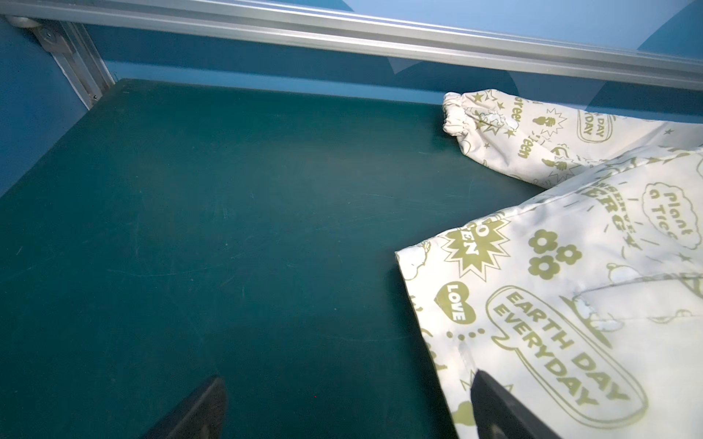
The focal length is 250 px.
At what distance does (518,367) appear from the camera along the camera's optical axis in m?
0.13

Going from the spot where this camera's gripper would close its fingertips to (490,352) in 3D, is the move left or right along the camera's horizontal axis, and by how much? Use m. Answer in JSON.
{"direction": "right", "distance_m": 0.083}

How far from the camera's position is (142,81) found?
1.061 feet

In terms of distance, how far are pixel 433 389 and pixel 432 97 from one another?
38.4 centimetres

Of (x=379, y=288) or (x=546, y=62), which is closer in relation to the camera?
(x=379, y=288)

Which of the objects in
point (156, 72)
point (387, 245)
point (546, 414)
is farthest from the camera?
point (156, 72)

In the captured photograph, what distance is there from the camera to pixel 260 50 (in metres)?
0.31

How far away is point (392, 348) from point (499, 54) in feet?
1.25

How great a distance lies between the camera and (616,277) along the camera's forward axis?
0.15 metres

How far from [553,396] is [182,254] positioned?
24.1 centimetres

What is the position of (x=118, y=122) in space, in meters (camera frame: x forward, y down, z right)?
(0.268, -0.124, -0.247)

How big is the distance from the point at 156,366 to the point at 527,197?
348 millimetres

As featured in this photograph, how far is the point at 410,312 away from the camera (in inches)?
6.92

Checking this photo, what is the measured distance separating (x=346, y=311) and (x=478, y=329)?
82 millimetres

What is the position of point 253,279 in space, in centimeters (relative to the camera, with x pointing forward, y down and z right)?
(17.7, 2.5, -6.7)

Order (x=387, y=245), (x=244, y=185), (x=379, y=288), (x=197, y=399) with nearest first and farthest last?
(x=197, y=399) → (x=379, y=288) → (x=387, y=245) → (x=244, y=185)

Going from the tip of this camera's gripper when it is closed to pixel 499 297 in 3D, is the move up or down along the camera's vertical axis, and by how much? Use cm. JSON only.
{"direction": "up", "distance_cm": 1.8}

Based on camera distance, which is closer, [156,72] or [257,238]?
[257,238]

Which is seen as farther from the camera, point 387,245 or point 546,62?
point 546,62

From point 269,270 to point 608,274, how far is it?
22.3cm

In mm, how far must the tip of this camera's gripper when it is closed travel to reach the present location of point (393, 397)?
66

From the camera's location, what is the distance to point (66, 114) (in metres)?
0.28

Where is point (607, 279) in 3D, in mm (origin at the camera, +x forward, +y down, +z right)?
(152, 20, 162)

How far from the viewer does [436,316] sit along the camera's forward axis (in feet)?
0.51

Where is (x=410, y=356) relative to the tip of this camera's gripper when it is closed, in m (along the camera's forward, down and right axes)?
(0.064, 0.017, 0.043)

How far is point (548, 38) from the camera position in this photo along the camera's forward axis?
0.34 metres

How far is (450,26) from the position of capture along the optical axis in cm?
32.8
